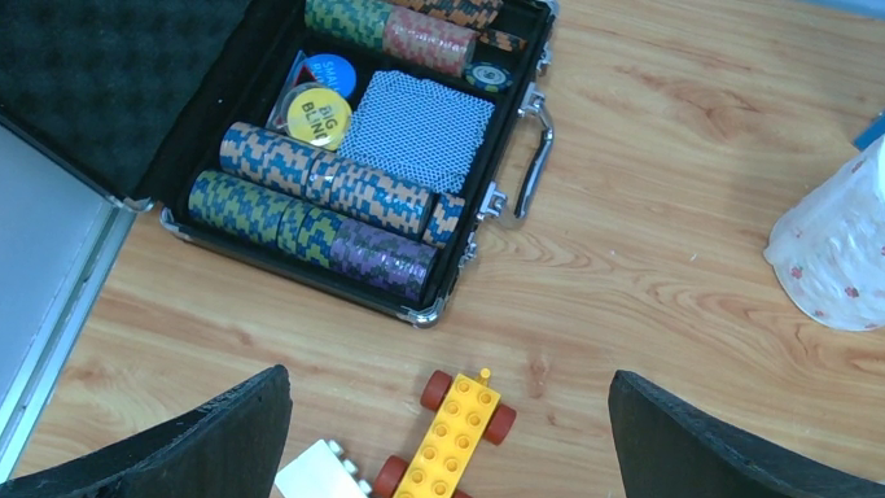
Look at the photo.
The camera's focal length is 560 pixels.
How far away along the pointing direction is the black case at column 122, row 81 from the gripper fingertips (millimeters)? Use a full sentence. Along the tool axis, the black case at column 122, row 81 sits beyond the tool tip by 265 millimeters.
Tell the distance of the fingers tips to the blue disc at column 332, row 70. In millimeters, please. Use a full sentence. The distance from the fingertips to the blue disc at column 332, row 70 is 384 millimeters.
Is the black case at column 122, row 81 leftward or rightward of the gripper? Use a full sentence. With the gripper as reference, the black case at column 122, row 81 sits to the left.
